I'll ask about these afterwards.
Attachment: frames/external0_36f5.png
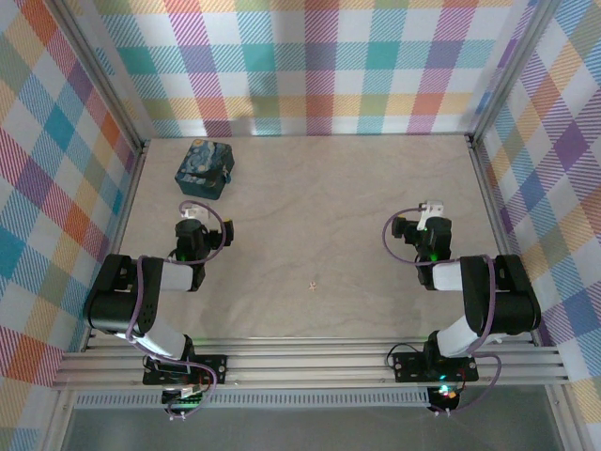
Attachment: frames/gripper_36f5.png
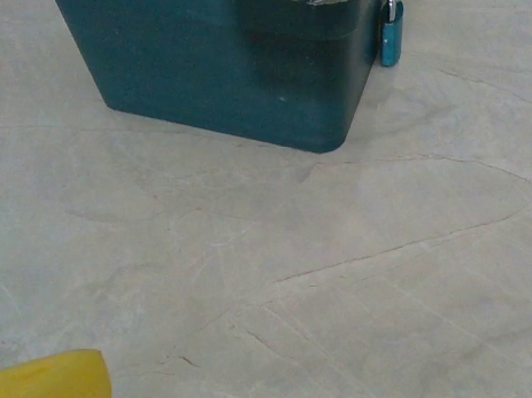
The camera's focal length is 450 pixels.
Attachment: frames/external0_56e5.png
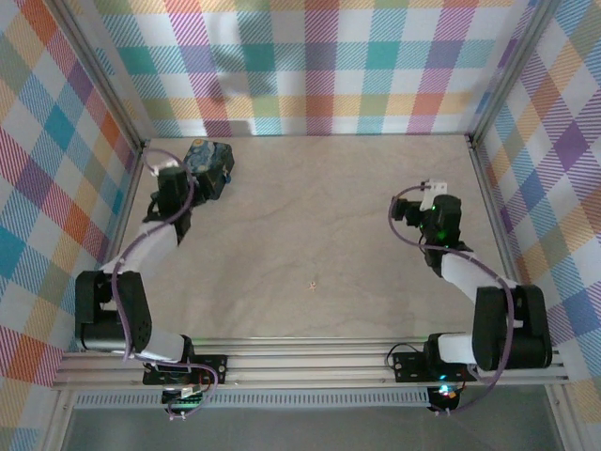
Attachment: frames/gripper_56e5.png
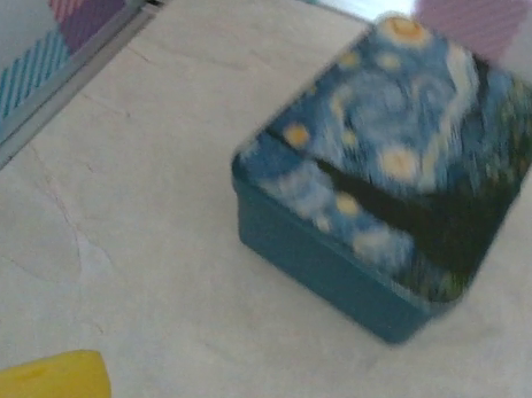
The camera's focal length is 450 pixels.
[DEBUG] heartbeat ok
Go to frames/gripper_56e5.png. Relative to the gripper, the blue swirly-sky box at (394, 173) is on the right.
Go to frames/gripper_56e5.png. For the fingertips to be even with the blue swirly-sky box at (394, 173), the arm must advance 145 mm.
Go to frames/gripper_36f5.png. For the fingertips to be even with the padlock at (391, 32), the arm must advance 178 mm.
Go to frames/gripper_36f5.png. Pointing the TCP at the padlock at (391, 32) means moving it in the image up.
